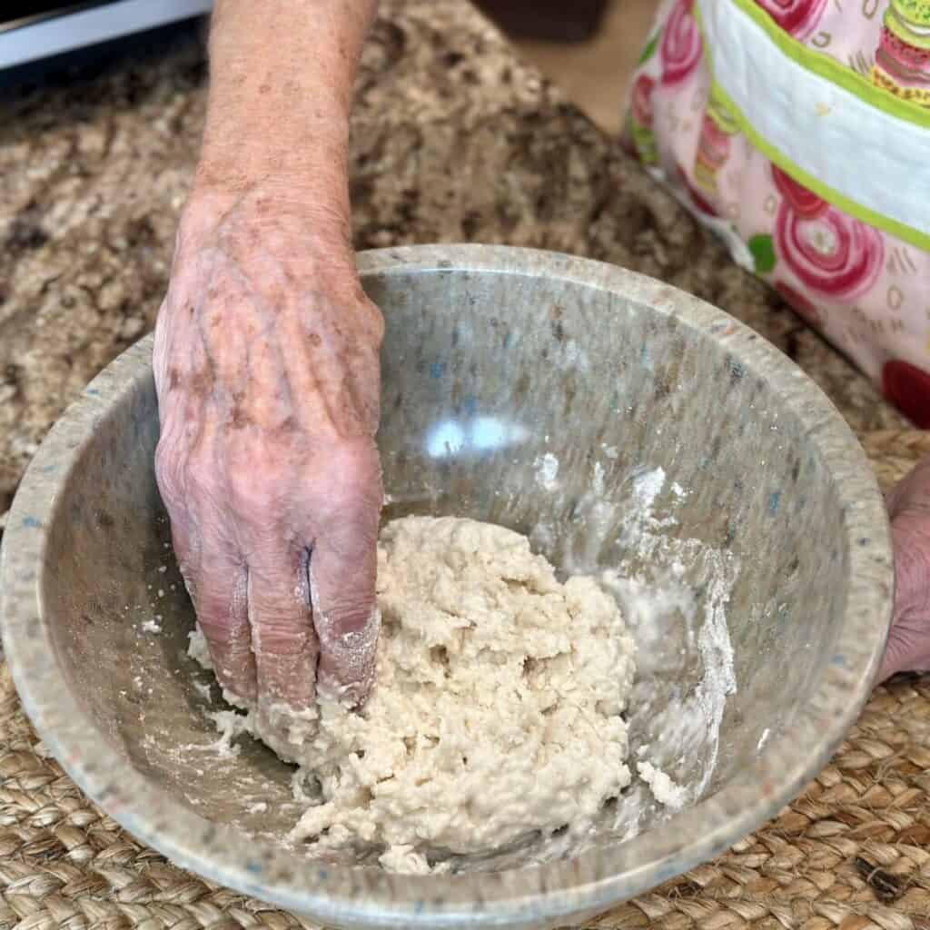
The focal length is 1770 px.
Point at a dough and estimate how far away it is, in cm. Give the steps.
Position in the image: (472, 704)
Edges: (380, 860), (550, 568)
Size in the image = sqrt((550 - 380)^2 + (860 - 568)^2) = 338 px
Physical size: about 11.1 cm
Distance = focal length * physical size / size in the image = 1770 * 11.1 / 338 = 58.1 cm
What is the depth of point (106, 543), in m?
0.57
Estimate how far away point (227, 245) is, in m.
0.55
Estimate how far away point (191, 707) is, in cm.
58.1
